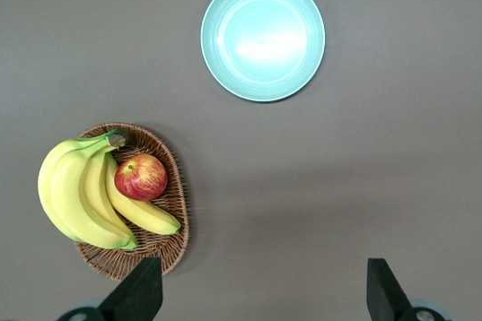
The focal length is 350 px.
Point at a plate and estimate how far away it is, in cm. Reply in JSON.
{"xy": [263, 27], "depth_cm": 56.6}
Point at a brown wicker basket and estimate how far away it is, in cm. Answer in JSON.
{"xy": [114, 264], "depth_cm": 60.0}
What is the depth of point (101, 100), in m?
0.594
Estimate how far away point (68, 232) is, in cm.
50.8
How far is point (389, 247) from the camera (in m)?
0.602
